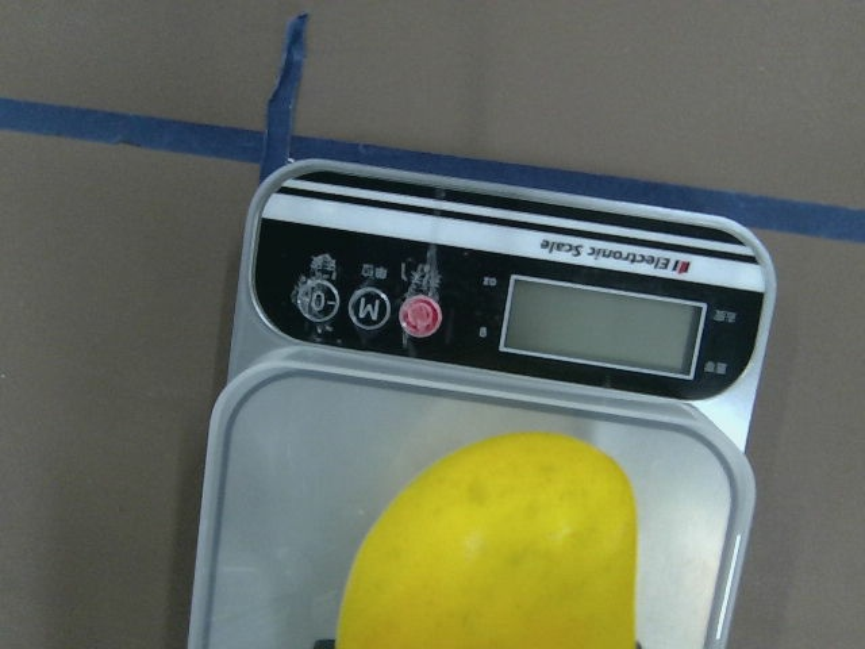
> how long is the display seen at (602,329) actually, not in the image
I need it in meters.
0.055 meters.
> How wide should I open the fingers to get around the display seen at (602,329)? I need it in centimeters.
2.1 centimeters.
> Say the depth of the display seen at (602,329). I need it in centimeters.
17.6 centimeters.
